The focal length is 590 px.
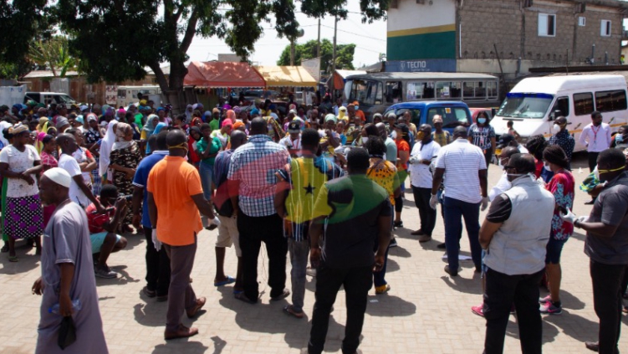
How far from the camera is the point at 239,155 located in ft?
18.4

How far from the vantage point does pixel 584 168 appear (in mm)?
16175

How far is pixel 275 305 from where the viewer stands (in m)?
5.96

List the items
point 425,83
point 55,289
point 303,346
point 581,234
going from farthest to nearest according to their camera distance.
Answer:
1. point 425,83
2. point 581,234
3. point 303,346
4. point 55,289

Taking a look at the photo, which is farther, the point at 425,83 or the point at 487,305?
the point at 425,83

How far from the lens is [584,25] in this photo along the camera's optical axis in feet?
116

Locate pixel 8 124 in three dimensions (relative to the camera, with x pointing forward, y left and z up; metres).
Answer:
(10.10, 5.25, 0.90)

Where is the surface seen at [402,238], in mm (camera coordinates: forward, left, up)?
(8772, -1323, -926)

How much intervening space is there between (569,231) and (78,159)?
19.6 ft

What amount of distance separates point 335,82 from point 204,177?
694 inches

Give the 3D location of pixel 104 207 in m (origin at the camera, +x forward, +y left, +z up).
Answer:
(7.09, 2.53, -0.38)

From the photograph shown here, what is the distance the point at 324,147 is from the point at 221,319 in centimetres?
288

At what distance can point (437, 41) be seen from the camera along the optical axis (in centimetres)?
3199

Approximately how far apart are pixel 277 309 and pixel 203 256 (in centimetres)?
219

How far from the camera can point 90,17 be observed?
19.6 m

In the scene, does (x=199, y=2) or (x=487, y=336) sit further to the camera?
(x=199, y=2)

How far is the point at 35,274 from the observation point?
6.87 m

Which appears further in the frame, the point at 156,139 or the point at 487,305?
the point at 156,139

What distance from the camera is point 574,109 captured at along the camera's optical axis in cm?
1691

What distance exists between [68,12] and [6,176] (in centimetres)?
1360

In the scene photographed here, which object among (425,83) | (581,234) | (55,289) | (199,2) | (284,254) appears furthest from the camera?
(425,83)

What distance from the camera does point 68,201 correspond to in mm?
4094

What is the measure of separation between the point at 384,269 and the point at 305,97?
23.3 m
